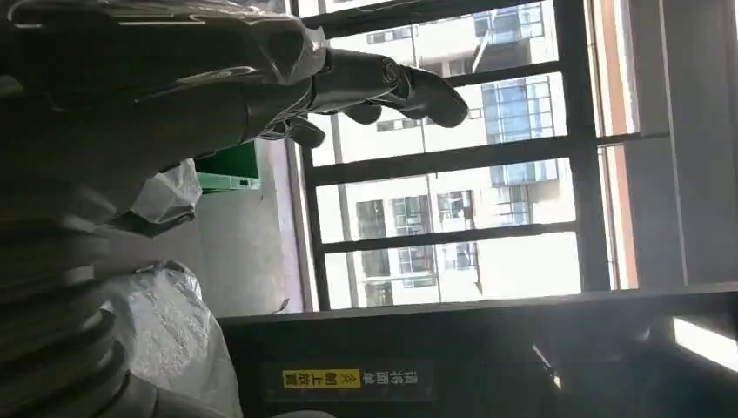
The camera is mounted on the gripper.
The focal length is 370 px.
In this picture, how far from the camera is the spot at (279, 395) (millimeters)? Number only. 439
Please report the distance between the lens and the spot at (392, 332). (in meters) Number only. 0.425
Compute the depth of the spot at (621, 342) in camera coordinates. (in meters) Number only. 0.397
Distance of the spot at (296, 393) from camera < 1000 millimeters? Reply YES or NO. YES
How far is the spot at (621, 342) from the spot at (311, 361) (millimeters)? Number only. 345
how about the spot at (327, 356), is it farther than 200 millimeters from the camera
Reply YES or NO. YES
